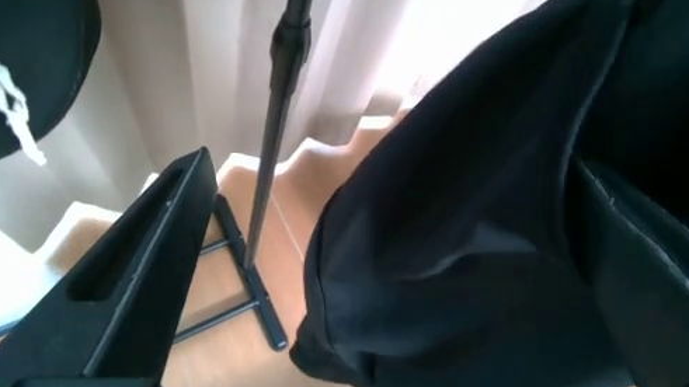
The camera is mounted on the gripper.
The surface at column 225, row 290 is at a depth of 107.9 cm.
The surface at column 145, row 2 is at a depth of 57.8 cm.
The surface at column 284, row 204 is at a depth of 121.3 cm.
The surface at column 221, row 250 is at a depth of 111.9 cm.
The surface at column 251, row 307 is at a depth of 107.2 cm.
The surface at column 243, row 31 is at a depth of 70.9 cm.
